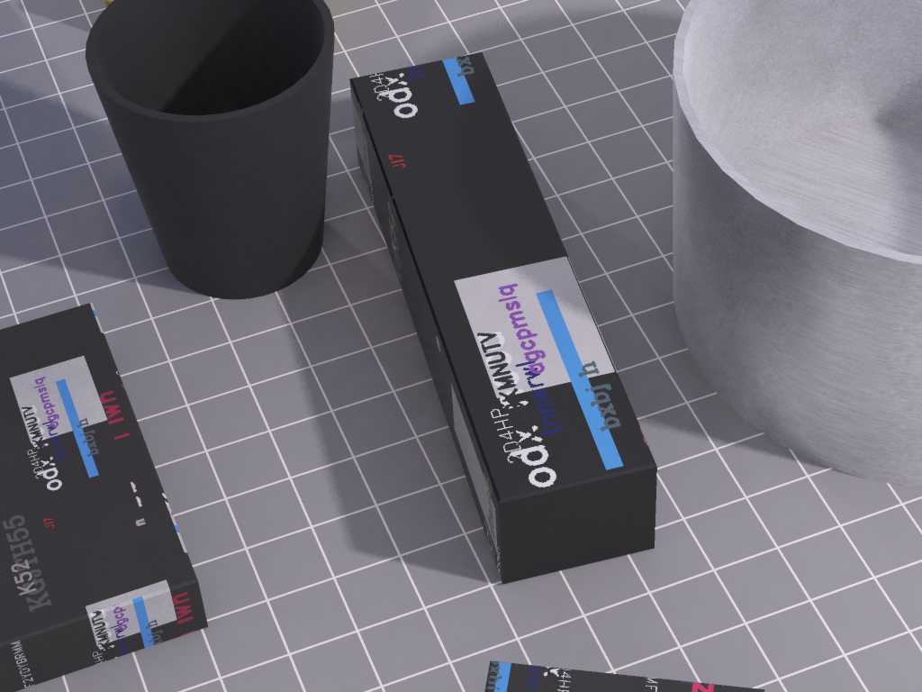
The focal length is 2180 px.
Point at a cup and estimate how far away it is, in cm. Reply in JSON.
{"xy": [230, 167], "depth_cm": 66.3}
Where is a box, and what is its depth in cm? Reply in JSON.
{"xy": [502, 323], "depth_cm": 65.1}
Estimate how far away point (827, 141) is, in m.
0.751
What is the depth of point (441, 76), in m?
0.730
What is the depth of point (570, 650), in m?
0.617
